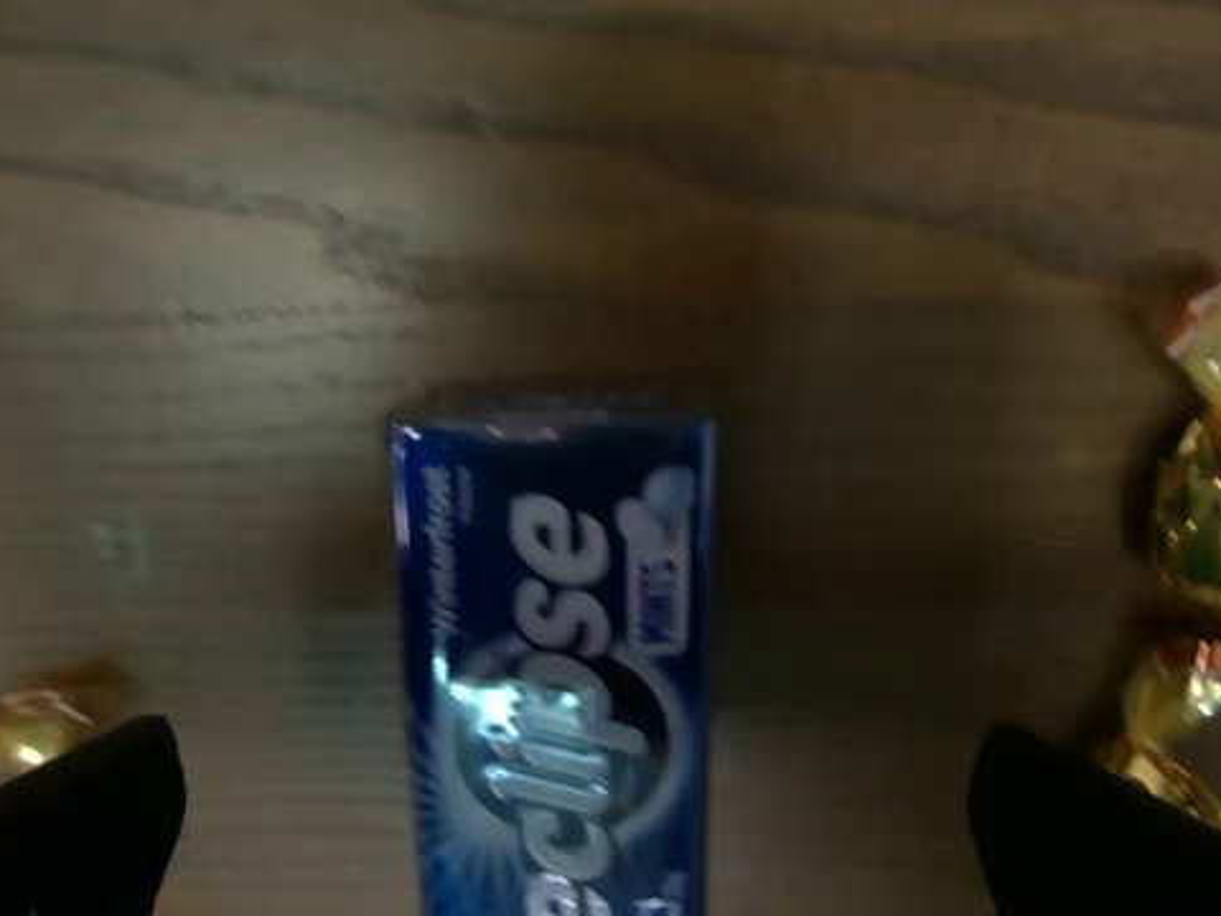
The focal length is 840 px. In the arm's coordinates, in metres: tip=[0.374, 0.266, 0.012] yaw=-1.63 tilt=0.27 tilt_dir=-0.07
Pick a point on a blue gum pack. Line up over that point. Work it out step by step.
Blue gum pack: pixel (555, 673)
Spot straight below the gripper: (585, 721)
Offset right in the image ~ -0.003 m
Offset up in the image ~ 0.008 m
Image right, in the arm's axes = (cos(yaw), sin(yaw)) = (cos(-1.63), sin(-1.63)) = (-0.059, -0.998)
Image up, in the arm's axes = (-sin(yaw), cos(yaw)) = (0.998, -0.059)
Move = offset right * image right + offset up * image up = -0.003 * (-0.059, -0.998) + 0.008 * (0.998, -0.059) = (0.008, 0.003) m
Target = tip + move = (0.374, 0.266) + (0.008, 0.003) = (0.382, 0.269) m
Distance to move = sqrt(0.008**2 + 0.003**2) = 0.009 m
Lined up before the move (within 0.02 m)? 0.009 < 0.02, so yes
